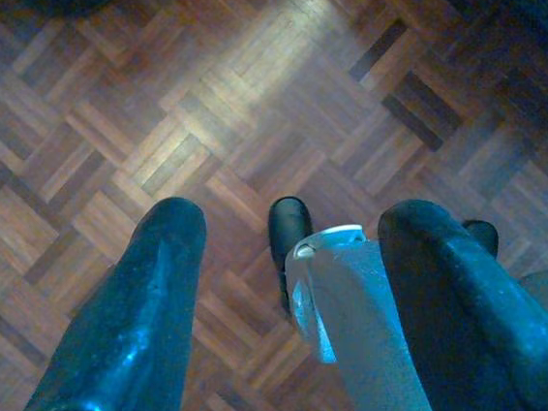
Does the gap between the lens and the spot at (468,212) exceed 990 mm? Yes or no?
No.

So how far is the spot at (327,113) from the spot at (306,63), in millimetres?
91

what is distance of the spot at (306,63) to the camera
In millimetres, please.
641

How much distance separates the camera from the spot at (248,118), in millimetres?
641

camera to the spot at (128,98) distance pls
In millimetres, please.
635

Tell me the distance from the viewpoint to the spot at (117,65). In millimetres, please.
630

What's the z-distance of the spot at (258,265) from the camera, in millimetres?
652

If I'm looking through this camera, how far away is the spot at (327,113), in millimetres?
645

